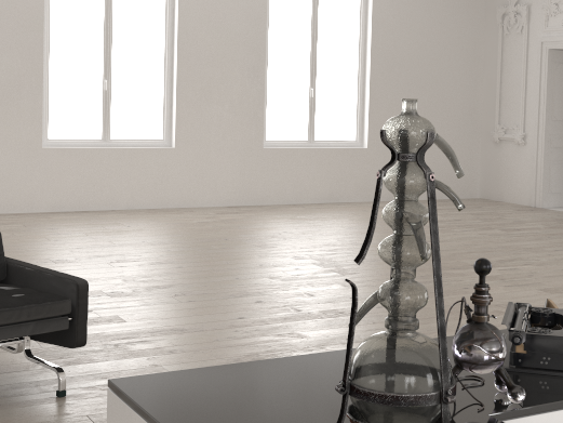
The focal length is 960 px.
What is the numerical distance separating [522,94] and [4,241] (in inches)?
327

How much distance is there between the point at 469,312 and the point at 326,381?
0.37 metres

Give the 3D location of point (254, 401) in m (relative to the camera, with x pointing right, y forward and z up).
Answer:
(-0.06, 2.07, -0.40)

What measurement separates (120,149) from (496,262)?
5.62 meters

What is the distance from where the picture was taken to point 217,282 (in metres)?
7.99

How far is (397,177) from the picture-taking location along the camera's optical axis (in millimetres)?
1819

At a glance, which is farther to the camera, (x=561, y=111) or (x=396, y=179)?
(x=561, y=111)

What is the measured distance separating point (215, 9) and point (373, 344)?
11738mm

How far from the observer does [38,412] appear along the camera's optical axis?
4.71 metres

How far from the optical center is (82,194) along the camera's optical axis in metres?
12.6

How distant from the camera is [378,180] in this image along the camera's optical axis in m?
1.84

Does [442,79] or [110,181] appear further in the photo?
[442,79]

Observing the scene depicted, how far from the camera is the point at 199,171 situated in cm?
1332

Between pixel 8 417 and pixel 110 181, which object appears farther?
pixel 110 181

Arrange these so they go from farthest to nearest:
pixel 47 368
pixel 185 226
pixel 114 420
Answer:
1. pixel 185 226
2. pixel 47 368
3. pixel 114 420

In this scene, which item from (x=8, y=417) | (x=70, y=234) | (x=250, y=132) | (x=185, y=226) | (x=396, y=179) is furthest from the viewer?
(x=250, y=132)

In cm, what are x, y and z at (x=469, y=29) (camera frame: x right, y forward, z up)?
(305, 1522, 295)

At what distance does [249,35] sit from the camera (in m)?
13.4

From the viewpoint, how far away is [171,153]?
43.0 feet

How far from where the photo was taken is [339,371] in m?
2.30

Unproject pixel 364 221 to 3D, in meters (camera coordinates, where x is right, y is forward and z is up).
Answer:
(1.07, 12.27, -0.12)

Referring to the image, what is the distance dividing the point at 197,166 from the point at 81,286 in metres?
8.45

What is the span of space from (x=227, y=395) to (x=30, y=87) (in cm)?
1065
